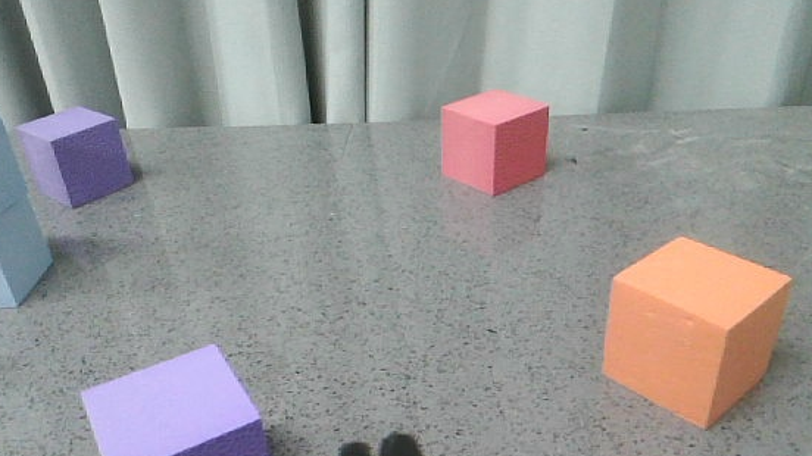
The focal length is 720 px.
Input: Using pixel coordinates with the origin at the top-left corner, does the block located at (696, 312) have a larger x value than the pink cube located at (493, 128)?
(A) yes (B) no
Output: A
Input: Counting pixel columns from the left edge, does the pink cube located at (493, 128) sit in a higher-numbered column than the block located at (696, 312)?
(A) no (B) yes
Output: A
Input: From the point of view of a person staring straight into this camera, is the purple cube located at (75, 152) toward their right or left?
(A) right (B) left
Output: A
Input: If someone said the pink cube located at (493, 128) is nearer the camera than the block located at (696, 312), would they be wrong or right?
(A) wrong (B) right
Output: A
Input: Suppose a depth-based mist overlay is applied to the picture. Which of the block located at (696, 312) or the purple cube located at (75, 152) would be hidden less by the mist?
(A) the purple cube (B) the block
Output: B
